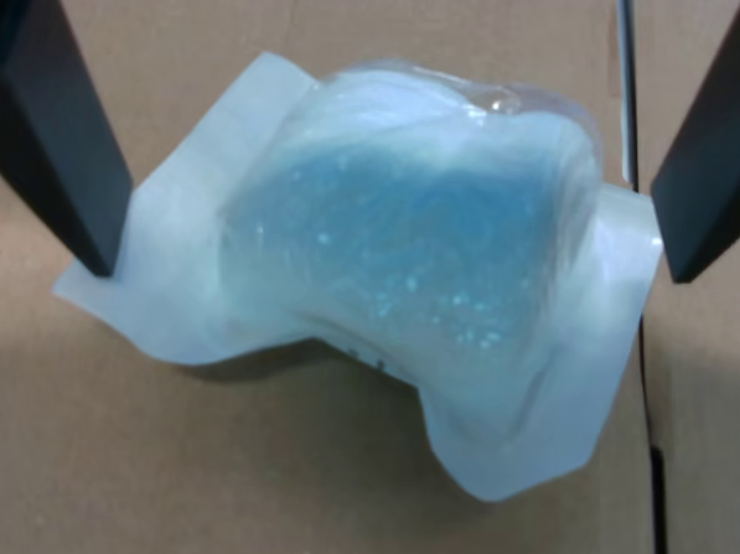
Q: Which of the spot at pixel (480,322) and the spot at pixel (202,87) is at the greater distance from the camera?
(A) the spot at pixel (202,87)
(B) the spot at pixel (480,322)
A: (A) the spot at pixel (202,87)
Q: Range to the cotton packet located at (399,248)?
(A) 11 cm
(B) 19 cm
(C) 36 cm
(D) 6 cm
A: (A) 11 cm
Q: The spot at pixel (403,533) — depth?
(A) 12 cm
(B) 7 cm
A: (A) 12 cm
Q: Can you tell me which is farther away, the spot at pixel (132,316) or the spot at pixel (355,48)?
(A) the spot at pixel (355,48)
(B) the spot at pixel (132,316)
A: (A) the spot at pixel (355,48)
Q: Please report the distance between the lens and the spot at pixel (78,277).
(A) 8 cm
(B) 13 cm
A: (B) 13 cm
